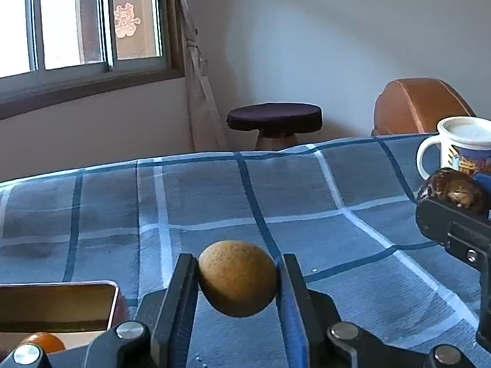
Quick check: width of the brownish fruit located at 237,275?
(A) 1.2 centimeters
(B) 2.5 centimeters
B

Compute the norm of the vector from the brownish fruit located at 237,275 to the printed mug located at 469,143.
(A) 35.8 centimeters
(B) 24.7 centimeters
A

